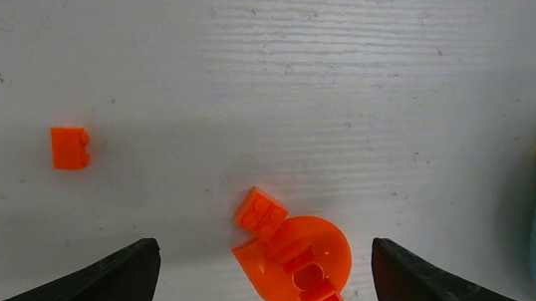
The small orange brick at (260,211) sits 16 millimetres from the gripper's fingertips.
